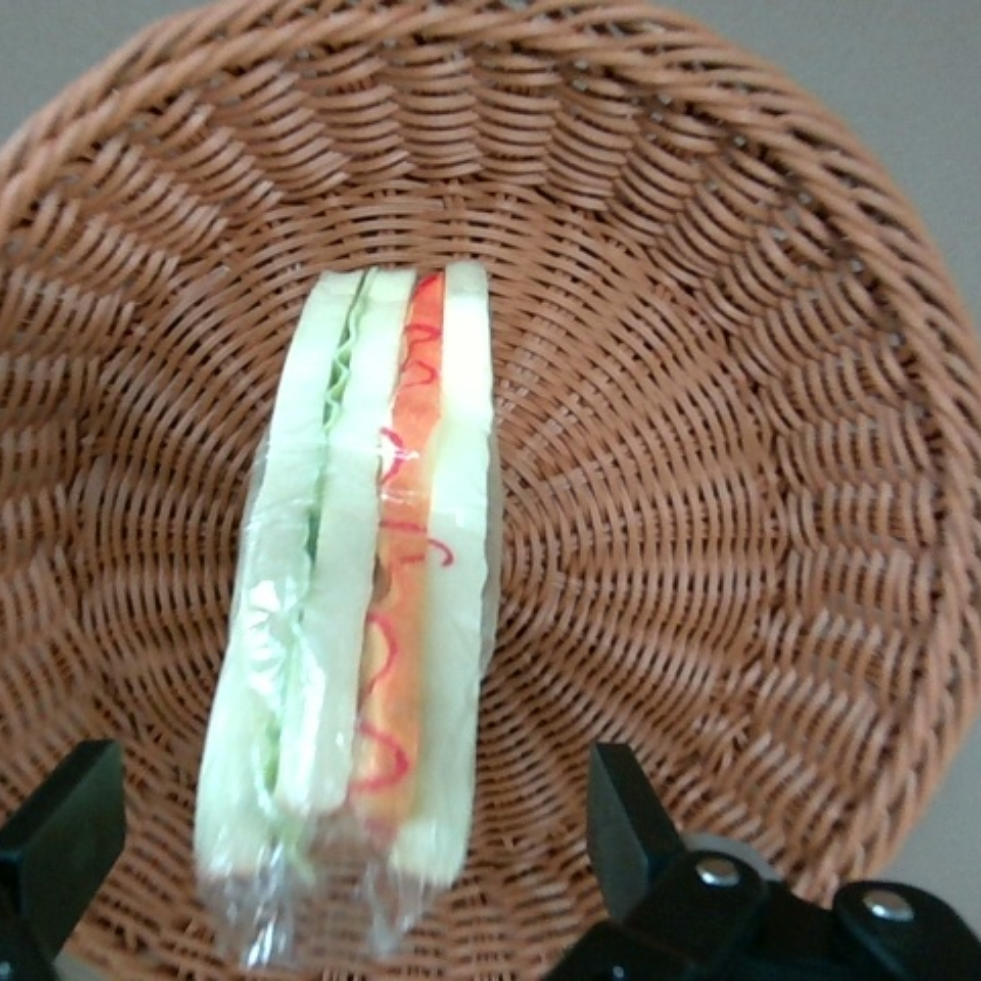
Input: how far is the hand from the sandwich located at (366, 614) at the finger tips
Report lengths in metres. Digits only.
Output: 0.032
